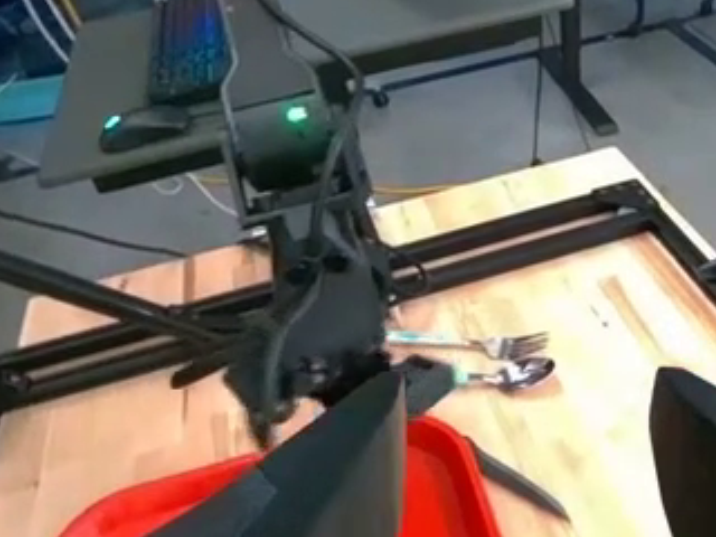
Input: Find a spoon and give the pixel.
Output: x=526, y=372
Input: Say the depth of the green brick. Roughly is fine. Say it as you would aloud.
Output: not in frame
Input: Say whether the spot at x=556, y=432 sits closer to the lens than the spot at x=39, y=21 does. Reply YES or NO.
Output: YES
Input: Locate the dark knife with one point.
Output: x=515, y=479
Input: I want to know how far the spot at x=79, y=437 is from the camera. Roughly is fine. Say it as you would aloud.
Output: seventy-four centimetres
